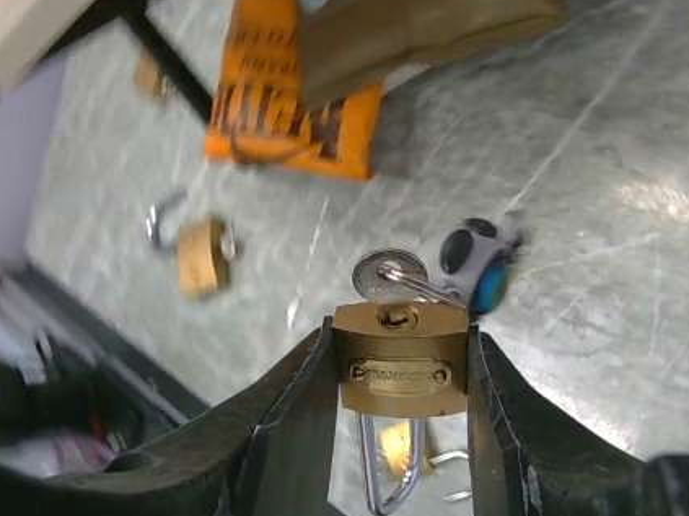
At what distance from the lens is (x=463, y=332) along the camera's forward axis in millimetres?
136

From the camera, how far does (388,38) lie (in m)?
0.412

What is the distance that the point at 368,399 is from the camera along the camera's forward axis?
0.099m

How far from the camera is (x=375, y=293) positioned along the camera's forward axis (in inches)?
6.42

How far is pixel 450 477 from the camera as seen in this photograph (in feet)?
0.106

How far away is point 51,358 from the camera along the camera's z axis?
78.2 cm

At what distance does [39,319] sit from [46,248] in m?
0.089

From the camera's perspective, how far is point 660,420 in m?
0.329

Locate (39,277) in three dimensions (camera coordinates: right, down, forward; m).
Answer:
(-0.375, 0.025, 0.844)

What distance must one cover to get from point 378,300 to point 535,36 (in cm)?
26.9

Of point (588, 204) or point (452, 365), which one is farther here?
point (588, 204)

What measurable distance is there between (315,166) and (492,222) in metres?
0.135

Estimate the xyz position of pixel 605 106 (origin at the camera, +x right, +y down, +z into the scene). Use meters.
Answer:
(0.156, -0.091, 0.367)

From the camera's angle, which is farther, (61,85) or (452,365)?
(61,85)

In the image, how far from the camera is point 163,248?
666mm

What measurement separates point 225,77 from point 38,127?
0.475m

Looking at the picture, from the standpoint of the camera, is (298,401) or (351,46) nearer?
(298,401)
